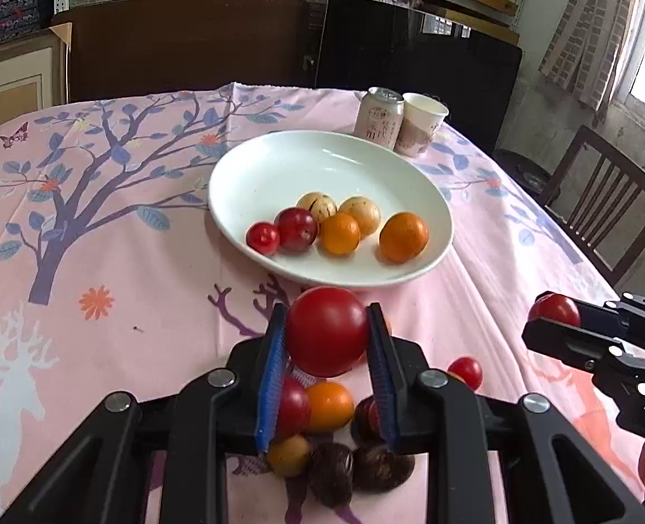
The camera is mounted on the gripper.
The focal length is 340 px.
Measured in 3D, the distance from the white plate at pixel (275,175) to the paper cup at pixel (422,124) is 0.230 meters.
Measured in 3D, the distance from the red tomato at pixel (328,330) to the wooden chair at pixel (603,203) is 0.968 meters.
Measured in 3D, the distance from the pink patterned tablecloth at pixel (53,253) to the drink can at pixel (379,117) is 0.427 meters.
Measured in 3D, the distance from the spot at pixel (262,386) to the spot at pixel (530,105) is 1.782 meters.
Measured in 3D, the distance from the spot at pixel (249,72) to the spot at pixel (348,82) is 0.349 meters.
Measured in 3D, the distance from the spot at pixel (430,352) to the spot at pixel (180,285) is 0.216 meters.
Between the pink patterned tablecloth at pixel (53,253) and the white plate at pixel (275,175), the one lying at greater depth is the white plate.
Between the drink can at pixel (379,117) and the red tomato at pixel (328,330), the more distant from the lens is the drink can.
